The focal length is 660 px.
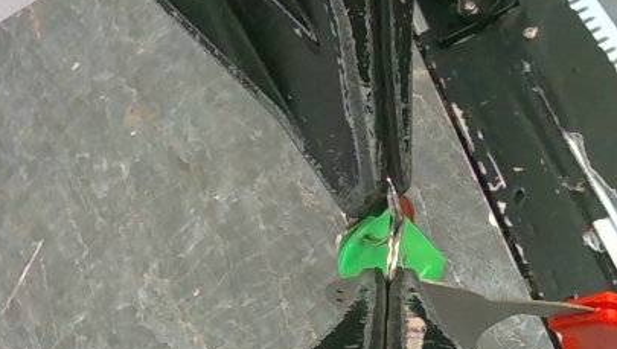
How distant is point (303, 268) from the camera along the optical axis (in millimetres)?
470

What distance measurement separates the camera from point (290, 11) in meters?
0.138

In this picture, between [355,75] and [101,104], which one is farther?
[101,104]

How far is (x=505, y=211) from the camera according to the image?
1.373 ft

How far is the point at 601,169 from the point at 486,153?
79 mm

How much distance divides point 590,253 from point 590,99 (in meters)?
0.110

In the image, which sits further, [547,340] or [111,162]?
[111,162]

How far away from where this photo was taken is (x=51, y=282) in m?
0.581

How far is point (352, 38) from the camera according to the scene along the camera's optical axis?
12.7 cm

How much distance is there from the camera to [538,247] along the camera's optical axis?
0.396m

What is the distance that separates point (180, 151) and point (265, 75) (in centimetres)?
44.3

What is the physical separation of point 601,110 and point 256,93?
1.093 feet

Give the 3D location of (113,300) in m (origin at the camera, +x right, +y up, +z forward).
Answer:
(-0.151, -0.100, 0.538)

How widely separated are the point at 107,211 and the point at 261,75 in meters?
0.471

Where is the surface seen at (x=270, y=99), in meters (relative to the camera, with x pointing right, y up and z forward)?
(-0.008, 0.017, 0.152)

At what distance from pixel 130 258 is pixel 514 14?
359mm

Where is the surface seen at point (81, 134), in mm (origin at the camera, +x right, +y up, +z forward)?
(-212, 37, 660)

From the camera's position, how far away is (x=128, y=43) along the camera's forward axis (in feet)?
2.293

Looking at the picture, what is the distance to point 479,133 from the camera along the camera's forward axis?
455 mm

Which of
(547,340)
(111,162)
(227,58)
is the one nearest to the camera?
(227,58)

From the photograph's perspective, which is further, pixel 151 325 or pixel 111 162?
pixel 111 162

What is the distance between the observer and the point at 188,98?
0.614 meters

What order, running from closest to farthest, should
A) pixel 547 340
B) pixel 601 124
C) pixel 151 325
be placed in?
pixel 547 340 → pixel 601 124 → pixel 151 325
